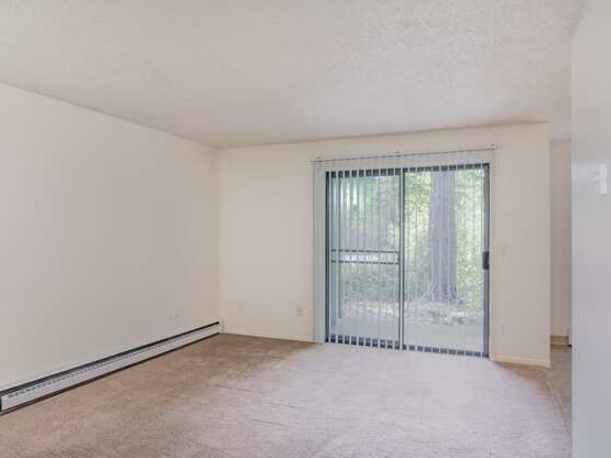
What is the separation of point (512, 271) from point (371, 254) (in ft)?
4.53

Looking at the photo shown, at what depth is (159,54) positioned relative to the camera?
8.44 ft

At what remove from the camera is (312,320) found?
5.15 m

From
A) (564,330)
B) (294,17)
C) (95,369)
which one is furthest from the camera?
(564,330)

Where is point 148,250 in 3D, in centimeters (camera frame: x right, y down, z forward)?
(-158, 22, 439)

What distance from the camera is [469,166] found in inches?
177

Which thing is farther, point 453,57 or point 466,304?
point 466,304

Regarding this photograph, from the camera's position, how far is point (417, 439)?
2728 millimetres

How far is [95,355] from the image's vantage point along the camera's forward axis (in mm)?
3762

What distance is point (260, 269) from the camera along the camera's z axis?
5.45 metres

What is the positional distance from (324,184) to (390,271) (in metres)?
1.22

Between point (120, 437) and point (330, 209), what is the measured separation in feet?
10.4

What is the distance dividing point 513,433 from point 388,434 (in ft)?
2.60

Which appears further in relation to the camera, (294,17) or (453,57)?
(453,57)

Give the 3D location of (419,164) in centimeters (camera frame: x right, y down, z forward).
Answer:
(118, -67, 464)

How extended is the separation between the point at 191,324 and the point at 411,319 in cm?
245

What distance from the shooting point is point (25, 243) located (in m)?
3.19

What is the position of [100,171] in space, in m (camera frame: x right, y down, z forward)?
(-1.80, -0.51, 3.83)

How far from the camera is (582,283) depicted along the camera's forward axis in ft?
7.28

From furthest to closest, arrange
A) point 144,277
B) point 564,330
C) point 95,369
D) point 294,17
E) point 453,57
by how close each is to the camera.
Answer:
point 564,330 > point 144,277 > point 95,369 > point 453,57 > point 294,17

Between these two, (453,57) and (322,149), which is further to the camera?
(322,149)

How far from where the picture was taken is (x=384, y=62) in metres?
2.72

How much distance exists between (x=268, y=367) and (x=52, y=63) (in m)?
2.99
